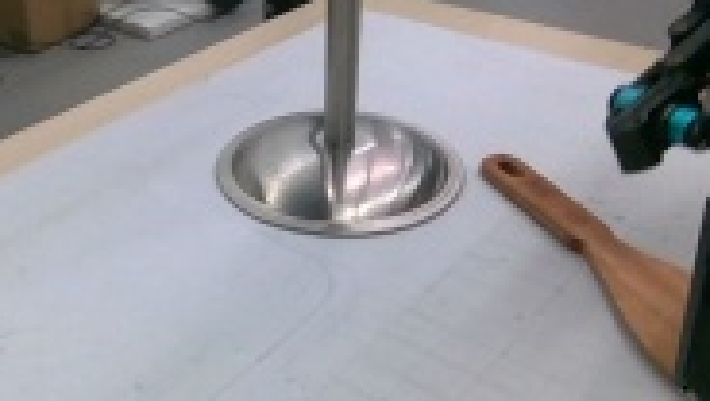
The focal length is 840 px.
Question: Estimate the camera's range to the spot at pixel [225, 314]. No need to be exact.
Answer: 40 centimeters

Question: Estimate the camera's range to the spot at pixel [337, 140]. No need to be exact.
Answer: 51 centimeters

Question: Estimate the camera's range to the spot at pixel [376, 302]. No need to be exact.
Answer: 42 centimeters

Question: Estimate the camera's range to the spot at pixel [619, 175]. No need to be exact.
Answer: 53 centimeters

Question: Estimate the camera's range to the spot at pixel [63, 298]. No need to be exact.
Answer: 40 centimeters

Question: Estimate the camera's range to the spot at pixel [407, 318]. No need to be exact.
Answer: 41 centimeters

